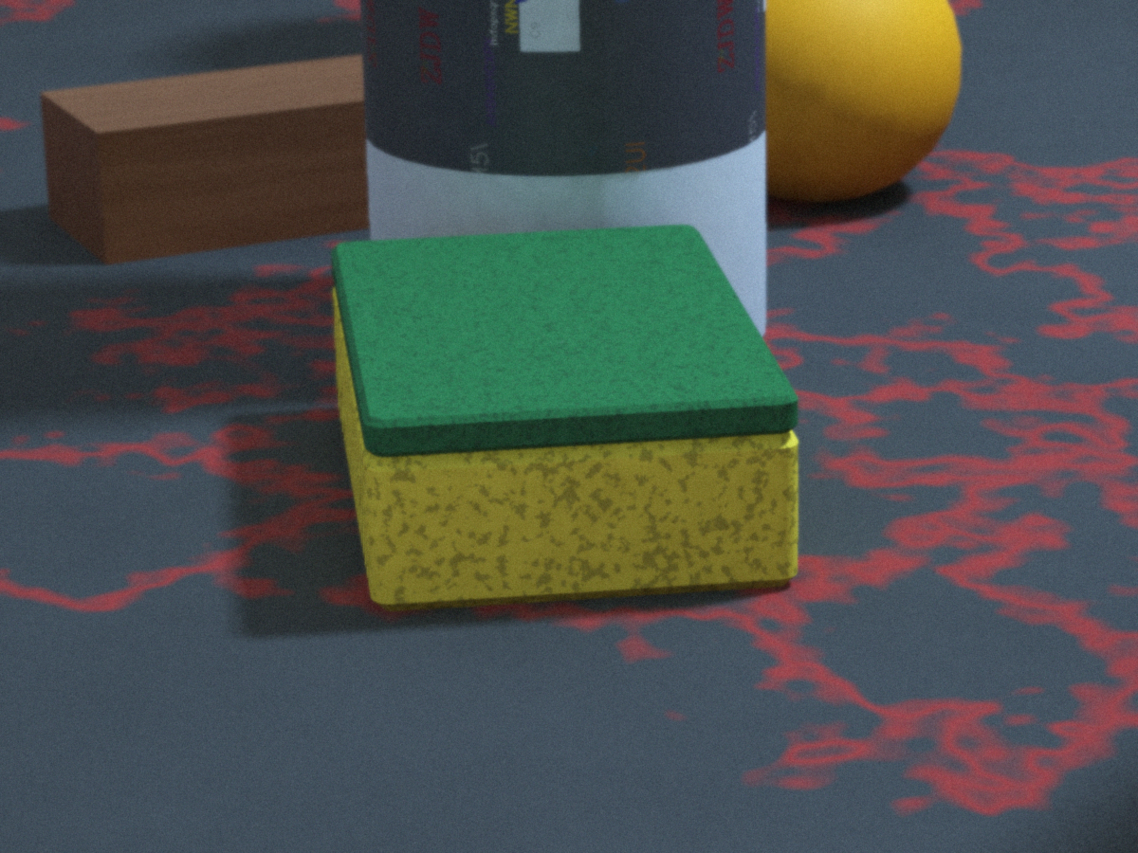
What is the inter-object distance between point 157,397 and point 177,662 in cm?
12.6

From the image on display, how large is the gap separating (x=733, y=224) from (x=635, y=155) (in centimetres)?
2.8

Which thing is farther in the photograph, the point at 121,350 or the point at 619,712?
the point at 121,350

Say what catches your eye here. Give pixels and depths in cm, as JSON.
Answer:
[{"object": "block", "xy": [209, 159], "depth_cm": 68.4}]

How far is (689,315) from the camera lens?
532 millimetres

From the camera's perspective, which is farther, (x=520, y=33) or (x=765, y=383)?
(x=520, y=33)

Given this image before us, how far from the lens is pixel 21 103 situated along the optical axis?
823 mm

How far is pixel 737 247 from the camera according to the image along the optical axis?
23.85 inches

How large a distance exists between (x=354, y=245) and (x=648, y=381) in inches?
3.74

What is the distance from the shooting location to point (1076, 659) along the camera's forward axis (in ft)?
1.55

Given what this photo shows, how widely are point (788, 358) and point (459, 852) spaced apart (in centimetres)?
21.2

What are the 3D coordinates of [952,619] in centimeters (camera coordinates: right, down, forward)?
(5.7, 2.9, 48.8)

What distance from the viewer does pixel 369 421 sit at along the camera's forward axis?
486mm

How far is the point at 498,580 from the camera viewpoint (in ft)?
1.62

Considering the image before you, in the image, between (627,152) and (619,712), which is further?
(627,152)

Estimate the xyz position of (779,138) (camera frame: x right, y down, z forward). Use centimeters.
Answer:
(4.5, -6.1, 69.1)

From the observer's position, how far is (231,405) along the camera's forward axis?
59.2cm

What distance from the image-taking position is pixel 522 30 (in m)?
0.58
